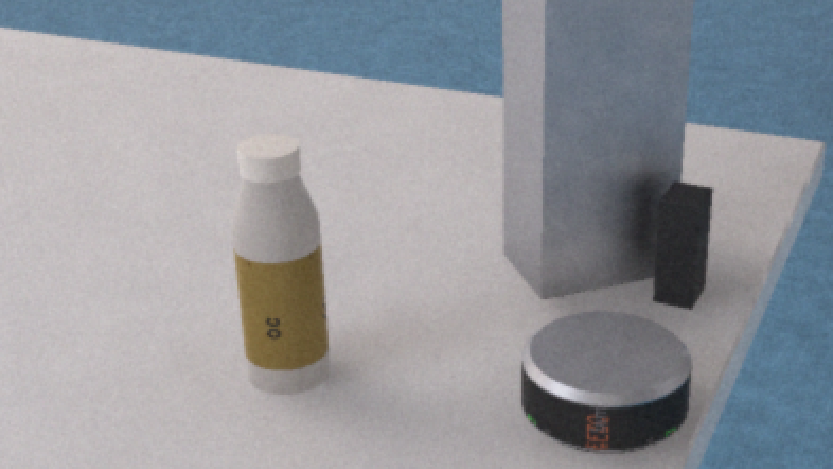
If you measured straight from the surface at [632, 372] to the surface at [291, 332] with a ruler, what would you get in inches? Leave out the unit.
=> 6.9
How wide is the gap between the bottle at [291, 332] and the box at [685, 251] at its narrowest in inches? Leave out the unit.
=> 7.6
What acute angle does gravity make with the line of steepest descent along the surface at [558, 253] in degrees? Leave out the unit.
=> 0
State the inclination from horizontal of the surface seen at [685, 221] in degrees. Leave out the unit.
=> 90
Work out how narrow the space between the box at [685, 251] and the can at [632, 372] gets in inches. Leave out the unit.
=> 2.8
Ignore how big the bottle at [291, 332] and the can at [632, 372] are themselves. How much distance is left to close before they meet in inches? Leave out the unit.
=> 4.1
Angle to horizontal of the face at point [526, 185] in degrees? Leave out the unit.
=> 90
